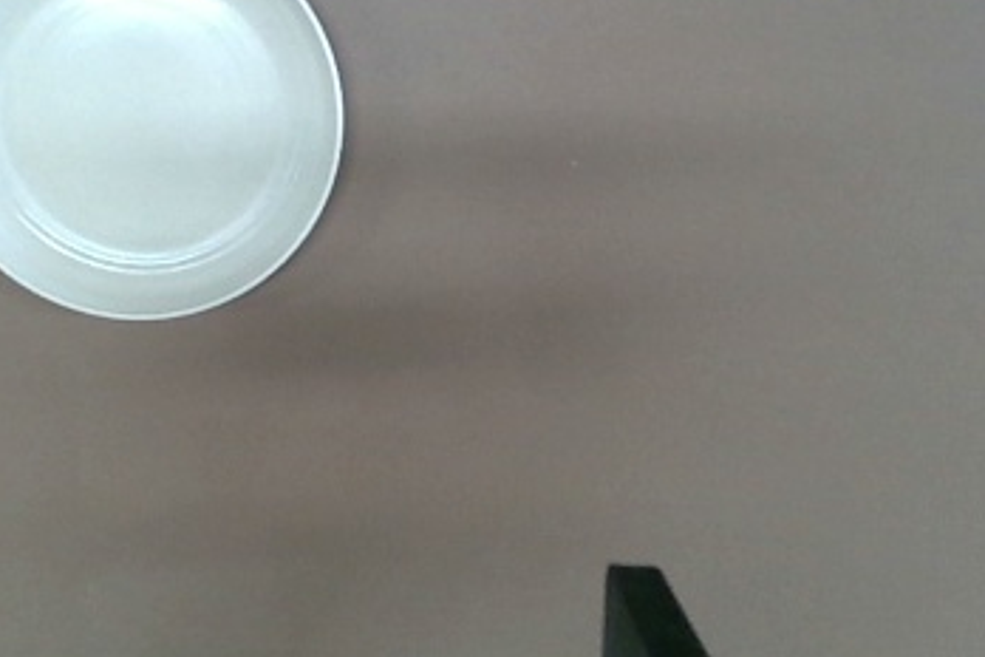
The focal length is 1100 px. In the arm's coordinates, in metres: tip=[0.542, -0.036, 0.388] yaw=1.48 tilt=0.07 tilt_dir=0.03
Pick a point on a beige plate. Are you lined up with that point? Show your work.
Beige plate: at (131, 111)
Where the gripper would land: (327, 172)
Offset right in the picture: about -0.096 m
Offset up in the picture: about 0.028 m
Picture right, in the arm's axes = (cos(yaw), sin(yaw)) = (cos(1.48), sin(1.48)) = (0.091, 0.996)
Picture up, in the arm's axes = (-sin(yaw), cos(yaw)) = (-0.996, 0.091)
Move = offset right * picture right + offset up * picture up = -0.096 * (0.091, 0.996) + 0.028 * (-0.996, 0.091) = (-0.037, -0.093) m
New position = tip + move = (0.542, -0.036) + (-0.037, -0.093) = (0.505, -0.129) m
Distance to move = sqrt((-0.037)^2 + (-0.093)^2) = 0.100 m
Lined up (within 0.02 m)? 0.100 >= 0.02, so no
